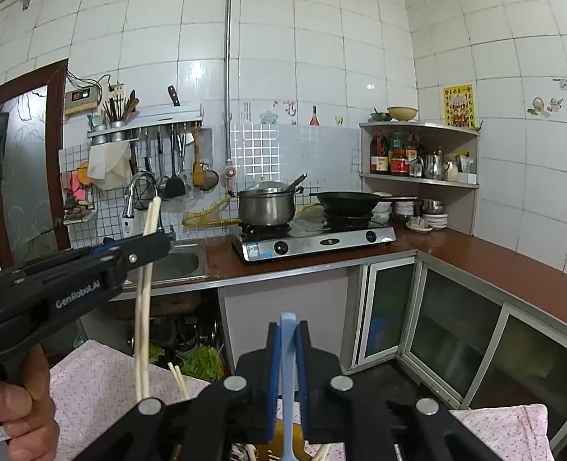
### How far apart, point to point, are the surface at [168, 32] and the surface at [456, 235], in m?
2.012 m

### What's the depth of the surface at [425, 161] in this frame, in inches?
57.2 in

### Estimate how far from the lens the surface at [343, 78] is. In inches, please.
59.6 in

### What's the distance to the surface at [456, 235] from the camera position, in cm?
143.5 cm

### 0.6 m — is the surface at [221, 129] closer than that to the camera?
no

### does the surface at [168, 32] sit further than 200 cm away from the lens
no

